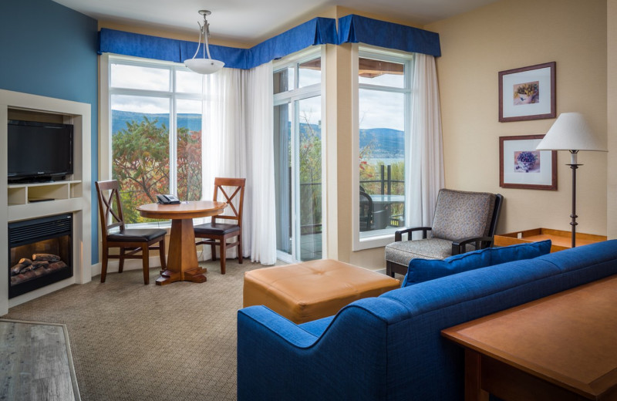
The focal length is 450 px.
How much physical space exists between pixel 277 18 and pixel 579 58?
282cm

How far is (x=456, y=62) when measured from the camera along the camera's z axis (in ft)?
15.1

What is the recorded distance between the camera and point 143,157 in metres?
5.16

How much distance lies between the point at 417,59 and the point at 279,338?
383 cm

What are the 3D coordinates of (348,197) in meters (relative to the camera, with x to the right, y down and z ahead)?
(0.39, -0.03, 4.41)

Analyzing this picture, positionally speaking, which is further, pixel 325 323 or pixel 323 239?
pixel 323 239

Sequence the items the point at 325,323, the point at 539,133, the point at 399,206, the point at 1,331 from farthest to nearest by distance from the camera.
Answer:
the point at 399,206 → the point at 539,133 → the point at 1,331 → the point at 325,323

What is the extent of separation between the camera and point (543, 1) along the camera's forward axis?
3840 mm

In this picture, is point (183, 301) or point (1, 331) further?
point (183, 301)

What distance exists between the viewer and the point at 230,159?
5.50 meters

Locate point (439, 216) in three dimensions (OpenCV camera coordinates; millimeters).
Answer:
(1284, 155, 4445)

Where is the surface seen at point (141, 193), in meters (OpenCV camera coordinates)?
(-1.91, -0.08, 5.18)

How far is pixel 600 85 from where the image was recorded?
11.4 feet

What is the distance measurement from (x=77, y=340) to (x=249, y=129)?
10.6 ft

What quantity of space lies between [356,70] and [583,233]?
2.42 meters

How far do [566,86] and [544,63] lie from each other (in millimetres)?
289

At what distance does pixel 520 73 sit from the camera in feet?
13.2

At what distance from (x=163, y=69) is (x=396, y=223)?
3.18 m

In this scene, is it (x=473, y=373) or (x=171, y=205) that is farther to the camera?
(x=171, y=205)

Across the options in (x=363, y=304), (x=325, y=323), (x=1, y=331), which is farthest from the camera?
(x=1, y=331)

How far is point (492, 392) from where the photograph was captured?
4.33ft

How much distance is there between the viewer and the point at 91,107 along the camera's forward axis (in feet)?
15.3

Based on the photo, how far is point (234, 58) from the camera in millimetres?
5398
